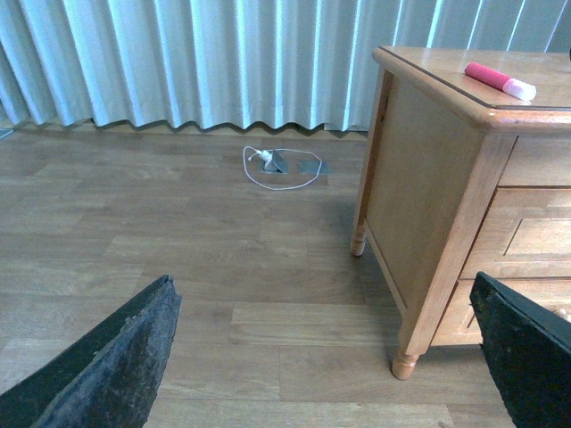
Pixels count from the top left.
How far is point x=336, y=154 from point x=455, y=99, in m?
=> 1.229 meters
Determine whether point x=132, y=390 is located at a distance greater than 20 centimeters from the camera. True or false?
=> False
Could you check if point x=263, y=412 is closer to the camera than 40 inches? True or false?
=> True
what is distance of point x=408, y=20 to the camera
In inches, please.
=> 58.9 inches
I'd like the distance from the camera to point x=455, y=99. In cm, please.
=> 40.5 centimeters
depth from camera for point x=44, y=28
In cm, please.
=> 143.1 centimeters
